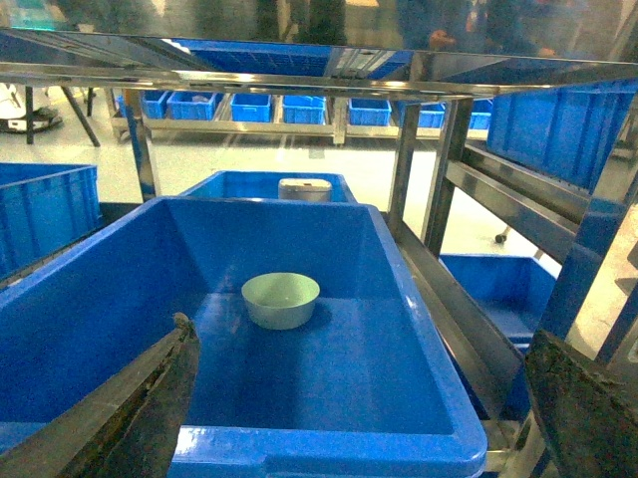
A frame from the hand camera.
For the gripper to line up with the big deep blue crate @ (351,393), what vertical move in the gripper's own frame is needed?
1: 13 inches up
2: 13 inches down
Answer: 2
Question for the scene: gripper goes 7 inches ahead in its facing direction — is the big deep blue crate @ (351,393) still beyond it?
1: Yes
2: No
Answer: 1
